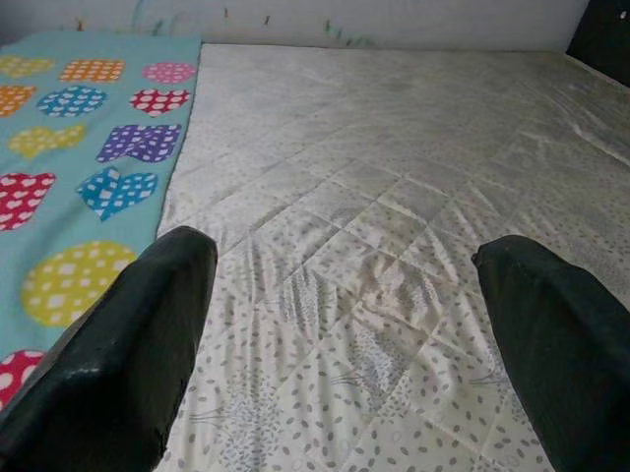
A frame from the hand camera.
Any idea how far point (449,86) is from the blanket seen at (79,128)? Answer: approx. 91.4 cm
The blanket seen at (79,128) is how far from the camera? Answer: approx. 77.1 cm
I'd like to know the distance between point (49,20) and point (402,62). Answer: approx. 102.2 cm
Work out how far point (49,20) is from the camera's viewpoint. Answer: approx. 112.7 cm
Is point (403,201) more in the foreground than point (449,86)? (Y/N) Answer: Y
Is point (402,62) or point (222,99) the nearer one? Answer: point (222,99)
